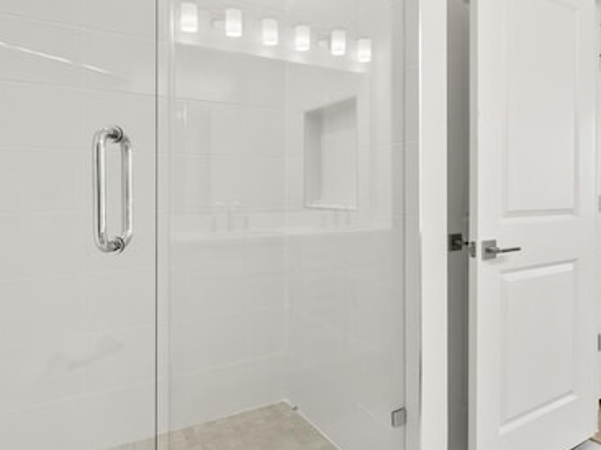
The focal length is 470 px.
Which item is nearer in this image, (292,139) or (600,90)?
(292,139)

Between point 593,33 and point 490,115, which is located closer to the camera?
point 490,115

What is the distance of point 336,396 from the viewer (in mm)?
1824

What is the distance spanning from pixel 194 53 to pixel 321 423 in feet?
4.64

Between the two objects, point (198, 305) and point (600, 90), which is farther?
point (600, 90)

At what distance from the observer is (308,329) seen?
73.1 inches

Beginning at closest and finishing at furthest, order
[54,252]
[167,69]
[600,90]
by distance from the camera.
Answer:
1. [167,69]
2. [54,252]
3. [600,90]

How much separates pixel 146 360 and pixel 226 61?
1254 mm

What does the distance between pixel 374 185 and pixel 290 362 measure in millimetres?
762

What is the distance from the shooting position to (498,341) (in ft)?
5.58

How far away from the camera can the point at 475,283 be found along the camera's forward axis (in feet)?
5.40

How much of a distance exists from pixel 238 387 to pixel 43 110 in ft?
4.13

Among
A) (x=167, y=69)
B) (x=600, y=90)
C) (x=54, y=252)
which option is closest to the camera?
(x=167, y=69)

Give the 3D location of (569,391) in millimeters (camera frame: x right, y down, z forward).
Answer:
(1140, 705, 1917)

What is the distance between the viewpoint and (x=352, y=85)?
1.70 metres

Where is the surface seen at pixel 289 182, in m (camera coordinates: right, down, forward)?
(-0.03, -0.16, 1.73)

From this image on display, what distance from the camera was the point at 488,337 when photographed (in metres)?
1.67

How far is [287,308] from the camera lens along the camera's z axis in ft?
6.06

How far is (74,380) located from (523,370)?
68.7 inches

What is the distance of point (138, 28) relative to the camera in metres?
1.91

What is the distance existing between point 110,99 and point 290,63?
2.42 feet

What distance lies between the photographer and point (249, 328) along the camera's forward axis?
181cm

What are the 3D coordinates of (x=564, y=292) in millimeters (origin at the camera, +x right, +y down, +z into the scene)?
(1100, 278, 1868)
